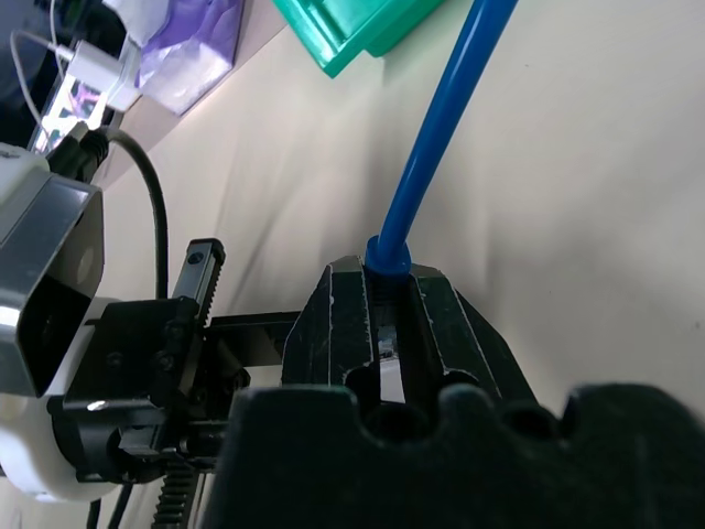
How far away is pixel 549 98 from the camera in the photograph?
14.1 centimetres

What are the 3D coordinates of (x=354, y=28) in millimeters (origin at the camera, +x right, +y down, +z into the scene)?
(4, -99, 181)

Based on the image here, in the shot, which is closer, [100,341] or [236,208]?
[100,341]

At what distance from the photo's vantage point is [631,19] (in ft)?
0.425

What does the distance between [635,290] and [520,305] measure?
0.029 metres

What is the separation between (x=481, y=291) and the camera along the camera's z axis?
0.136 m

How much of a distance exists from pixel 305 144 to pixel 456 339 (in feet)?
0.600

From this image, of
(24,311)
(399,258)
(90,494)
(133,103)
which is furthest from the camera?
(133,103)

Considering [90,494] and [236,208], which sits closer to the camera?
[90,494]

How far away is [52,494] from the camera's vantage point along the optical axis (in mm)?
122

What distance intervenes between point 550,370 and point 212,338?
0.107 metres

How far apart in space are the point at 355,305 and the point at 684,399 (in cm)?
7.6

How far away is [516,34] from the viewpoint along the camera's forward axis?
159mm

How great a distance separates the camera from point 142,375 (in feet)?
0.384

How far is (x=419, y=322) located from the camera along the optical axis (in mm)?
85

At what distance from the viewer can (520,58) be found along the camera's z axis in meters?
0.154

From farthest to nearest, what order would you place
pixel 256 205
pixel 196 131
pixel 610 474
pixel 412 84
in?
pixel 196 131
pixel 256 205
pixel 412 84
pixel 610 474

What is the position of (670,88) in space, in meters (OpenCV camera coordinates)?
(0.088, -0.047, 0.116)

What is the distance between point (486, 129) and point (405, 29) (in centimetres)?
7.7

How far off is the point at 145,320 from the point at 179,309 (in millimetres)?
10

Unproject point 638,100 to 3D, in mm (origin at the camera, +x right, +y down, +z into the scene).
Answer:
(82, -46, 121)

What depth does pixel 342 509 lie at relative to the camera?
0.045 metres

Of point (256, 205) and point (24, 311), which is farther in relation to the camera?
point (256, 205)
